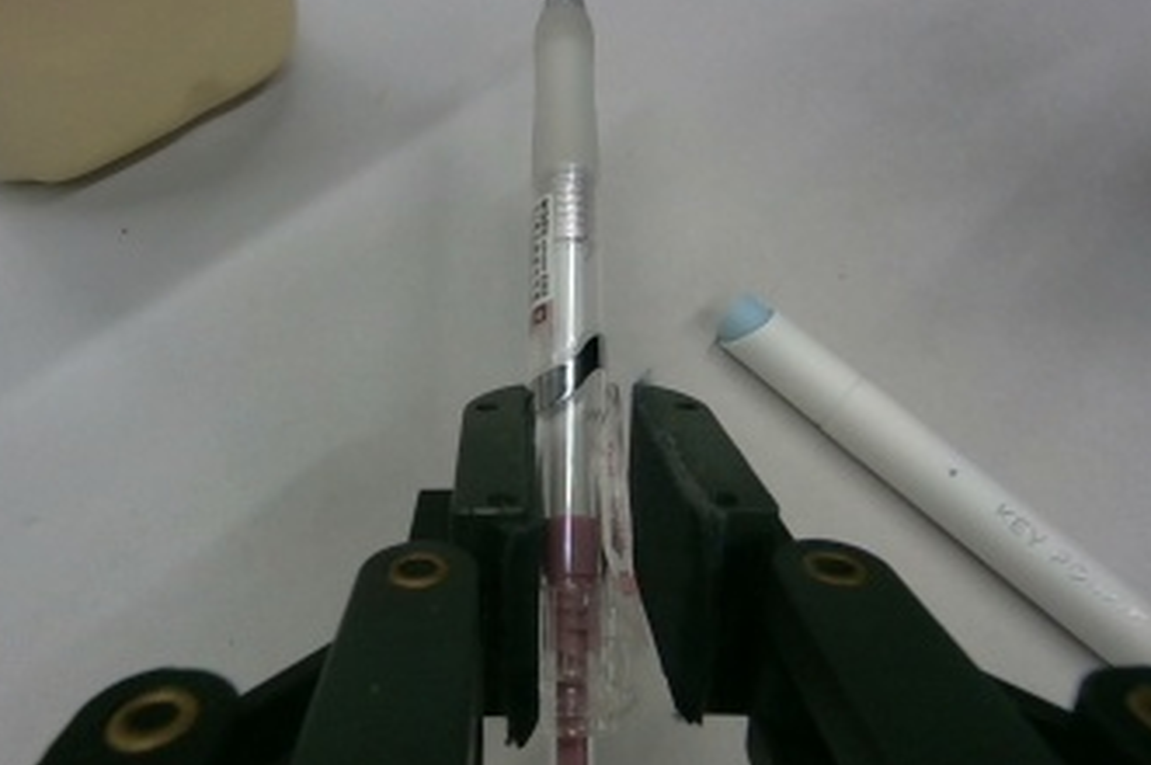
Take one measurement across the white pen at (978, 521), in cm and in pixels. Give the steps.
Actual span: about 1.2 cm
Edge pixels: (960, 545), (1003, 490)
Apparent span = sqrt((1003 - 960)^2 + (545 - 490)^2) = 70 px
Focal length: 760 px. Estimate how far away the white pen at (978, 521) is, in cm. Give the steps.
Distance from the camera = focal length * actual span / apparent span = 760 * 1.2 / 70 = 13.0 cm
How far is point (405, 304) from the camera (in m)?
0.16
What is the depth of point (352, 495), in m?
0.14
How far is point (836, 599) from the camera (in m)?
0.07
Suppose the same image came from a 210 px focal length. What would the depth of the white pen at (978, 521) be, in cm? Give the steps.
Distance from the camera = focal length * actual span / apparent span = 210 * 1.2 / 70 = 3.6 cm
